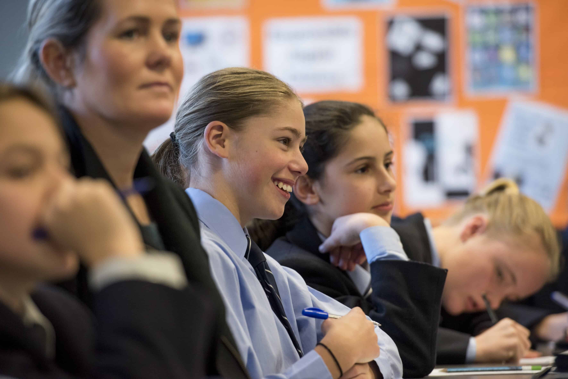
Q: Estimate how far the blue ballpoint pen at 324,314 lies from the navy striped tie at 270,287 in the physical scene. [meters]
A: Approx. 0.11 meters.
Q: Give the true size of the blue ballpoint pen at 324,314 along its longest axis. [meters]
A: Approx. 0.14 meters.
